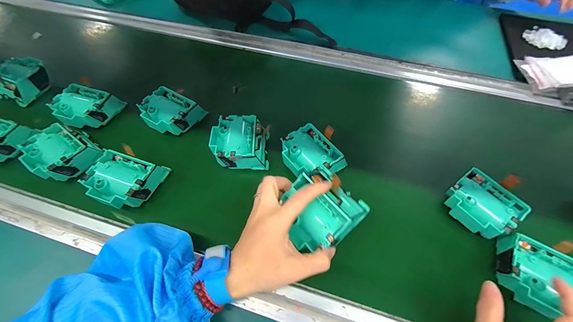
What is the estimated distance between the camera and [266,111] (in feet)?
2.290

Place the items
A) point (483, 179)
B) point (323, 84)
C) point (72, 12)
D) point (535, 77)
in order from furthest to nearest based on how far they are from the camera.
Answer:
point (72, 12) > point (323, 84) > point (535, 77) > point (483, 179)

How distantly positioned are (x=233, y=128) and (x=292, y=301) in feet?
0.787

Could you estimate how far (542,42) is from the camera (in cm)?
53.1

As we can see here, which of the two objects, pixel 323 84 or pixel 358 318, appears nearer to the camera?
pixel 358 318

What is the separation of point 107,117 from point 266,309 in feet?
1.275

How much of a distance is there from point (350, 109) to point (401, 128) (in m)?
0.165

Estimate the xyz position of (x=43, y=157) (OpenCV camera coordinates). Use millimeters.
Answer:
(-343, -5, 370)

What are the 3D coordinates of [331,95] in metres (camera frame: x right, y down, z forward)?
(0.130, -0.188, 0.757)

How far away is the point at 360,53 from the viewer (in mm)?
533

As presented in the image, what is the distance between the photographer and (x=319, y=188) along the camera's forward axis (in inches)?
10.64

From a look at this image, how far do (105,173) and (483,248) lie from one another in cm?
48.7

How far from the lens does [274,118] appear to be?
2.372 ft

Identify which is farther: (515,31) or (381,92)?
(381,92)

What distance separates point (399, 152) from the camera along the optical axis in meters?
0.818

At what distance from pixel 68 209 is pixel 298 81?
545 millimetres

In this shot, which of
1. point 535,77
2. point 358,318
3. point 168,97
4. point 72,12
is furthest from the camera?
point 72,12

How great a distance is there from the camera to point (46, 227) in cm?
33.7

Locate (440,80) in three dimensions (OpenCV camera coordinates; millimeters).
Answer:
(291, -153, 496)

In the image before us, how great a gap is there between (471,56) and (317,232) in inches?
30.36

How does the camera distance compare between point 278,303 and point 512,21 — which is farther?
point 512,21

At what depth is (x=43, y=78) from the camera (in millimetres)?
498

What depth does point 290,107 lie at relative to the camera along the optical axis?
0.729 m
